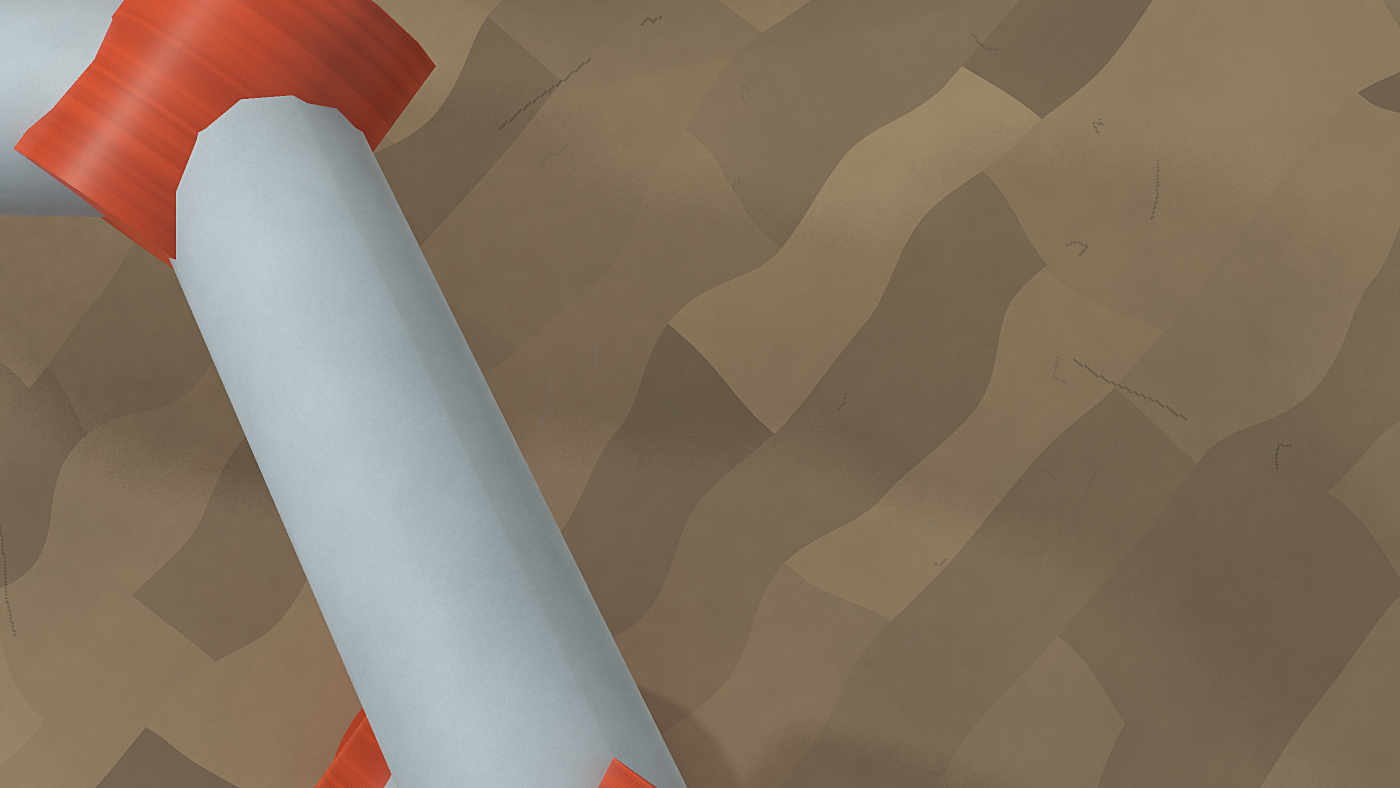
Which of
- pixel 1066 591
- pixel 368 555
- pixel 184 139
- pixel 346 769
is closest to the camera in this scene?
pixel 368 555

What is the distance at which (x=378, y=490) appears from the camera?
25.53 inches

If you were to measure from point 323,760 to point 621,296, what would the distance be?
17.8 centimetres

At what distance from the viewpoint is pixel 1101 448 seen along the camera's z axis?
936 mm

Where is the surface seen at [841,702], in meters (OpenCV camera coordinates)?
(0.045, 0.099, 0.926)

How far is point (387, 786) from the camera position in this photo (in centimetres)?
78.0

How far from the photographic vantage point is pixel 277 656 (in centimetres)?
92.9

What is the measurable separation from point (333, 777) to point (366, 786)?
0.054 feet

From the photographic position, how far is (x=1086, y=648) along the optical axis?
0.927 metres

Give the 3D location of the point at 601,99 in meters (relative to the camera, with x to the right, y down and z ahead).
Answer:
(-0.032, -0.097, 0.952)

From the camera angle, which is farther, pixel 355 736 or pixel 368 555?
pixel 355 736

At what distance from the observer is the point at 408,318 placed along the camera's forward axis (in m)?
0.679

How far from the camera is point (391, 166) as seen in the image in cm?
95.0

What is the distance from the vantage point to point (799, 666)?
927 mm

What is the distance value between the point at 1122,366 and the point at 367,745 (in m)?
0.290

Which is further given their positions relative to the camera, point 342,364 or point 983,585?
point 983,585

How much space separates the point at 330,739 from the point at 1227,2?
1.245ft

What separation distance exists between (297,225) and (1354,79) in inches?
16.21

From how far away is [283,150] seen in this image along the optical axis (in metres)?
0.703

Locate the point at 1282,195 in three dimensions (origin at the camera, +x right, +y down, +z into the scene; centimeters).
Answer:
(19.1, -6.5, 94.6)

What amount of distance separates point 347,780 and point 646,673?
15.8 centimetres

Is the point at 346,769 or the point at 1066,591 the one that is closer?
the point at 346,769

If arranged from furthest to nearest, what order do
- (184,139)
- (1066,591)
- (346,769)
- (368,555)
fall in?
(1066,591)
(346,769)
(184,139)
(368,555)
